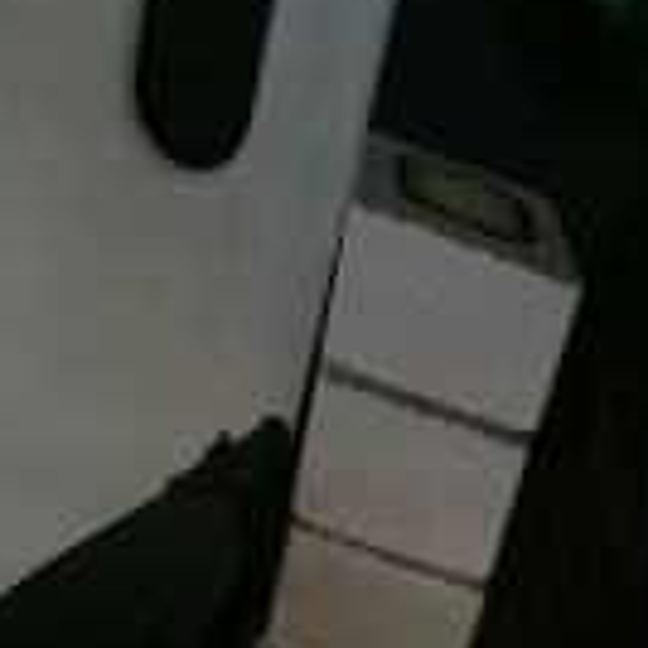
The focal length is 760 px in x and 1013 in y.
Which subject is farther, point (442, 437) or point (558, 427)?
point (558, 427)

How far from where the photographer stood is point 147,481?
6.43 inches

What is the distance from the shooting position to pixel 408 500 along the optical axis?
11.6cm

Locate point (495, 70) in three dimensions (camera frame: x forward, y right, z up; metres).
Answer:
(0.136, 0.031, 0.035)

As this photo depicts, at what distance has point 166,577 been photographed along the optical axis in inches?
3.60

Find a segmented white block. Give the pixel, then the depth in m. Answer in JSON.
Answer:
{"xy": [432, 466], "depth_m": 0.114}

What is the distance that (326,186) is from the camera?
0.14 meters

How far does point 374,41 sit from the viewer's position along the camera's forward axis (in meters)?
0.13

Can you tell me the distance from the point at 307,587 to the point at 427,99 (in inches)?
2.68

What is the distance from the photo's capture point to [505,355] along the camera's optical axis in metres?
0.11

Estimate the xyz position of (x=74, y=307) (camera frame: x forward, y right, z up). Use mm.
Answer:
(153, -48, 2)

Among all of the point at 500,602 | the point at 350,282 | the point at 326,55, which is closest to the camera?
the point at 350,282

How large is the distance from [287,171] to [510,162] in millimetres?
41

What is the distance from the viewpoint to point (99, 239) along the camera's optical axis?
149mm

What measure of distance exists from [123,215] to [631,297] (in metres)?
0.10

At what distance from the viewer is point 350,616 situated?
0.406 feet

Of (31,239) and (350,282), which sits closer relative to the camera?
(350,282)

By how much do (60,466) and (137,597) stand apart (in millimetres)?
84
